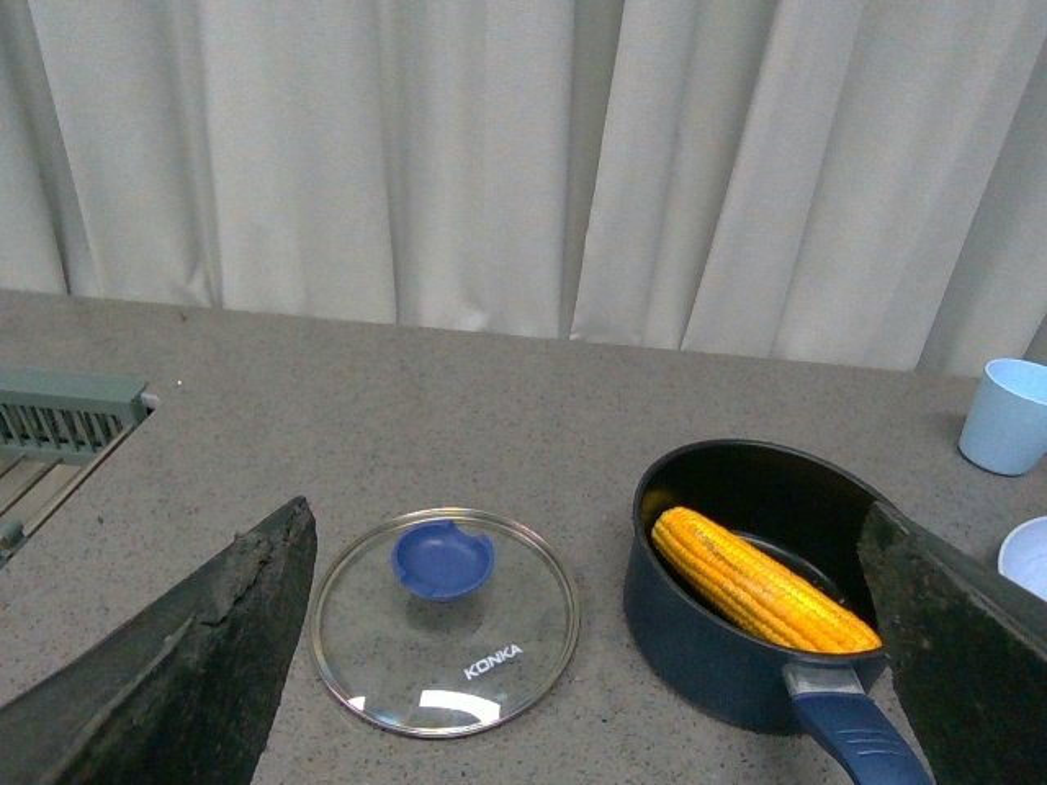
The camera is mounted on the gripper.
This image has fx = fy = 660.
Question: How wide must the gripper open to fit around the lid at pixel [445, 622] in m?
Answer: Around 0.170 metres, I'd say.

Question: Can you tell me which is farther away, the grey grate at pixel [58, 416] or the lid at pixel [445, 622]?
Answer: The grey grate is further.

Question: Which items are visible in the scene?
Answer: Pot, corn, glass lid, light blue cup, greenish-grey rack, white dish-like item, curtain

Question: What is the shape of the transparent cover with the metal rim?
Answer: The transparent cover is round.

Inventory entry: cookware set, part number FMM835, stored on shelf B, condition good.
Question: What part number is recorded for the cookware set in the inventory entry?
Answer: The recorded part number is FMM835.

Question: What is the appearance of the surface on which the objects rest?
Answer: The objects rest on a flat, grey-brown surface with a speckled appearance.

